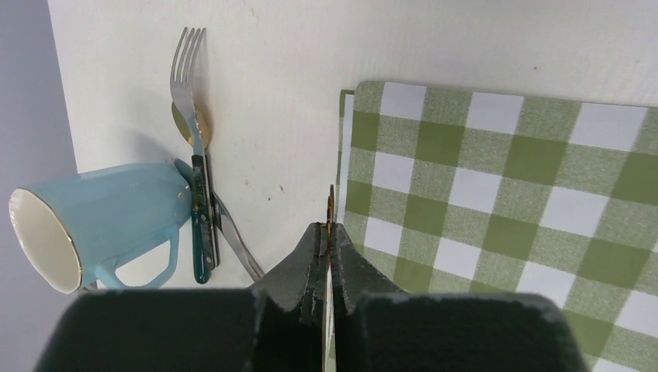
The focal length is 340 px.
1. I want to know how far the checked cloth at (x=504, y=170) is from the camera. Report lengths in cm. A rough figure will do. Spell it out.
Eighteen centimetres
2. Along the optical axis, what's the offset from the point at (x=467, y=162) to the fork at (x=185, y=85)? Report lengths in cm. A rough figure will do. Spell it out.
Seven centimetres
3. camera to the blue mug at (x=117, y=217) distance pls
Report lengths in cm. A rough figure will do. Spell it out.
Twenty-four centimetres
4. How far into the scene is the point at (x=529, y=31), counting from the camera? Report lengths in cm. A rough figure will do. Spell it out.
Sixteen centimetres
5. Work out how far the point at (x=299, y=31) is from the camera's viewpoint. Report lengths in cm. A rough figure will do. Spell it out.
Twenty-two centimetres
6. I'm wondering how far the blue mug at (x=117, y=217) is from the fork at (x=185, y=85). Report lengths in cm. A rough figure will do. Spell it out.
Eleven centimetres
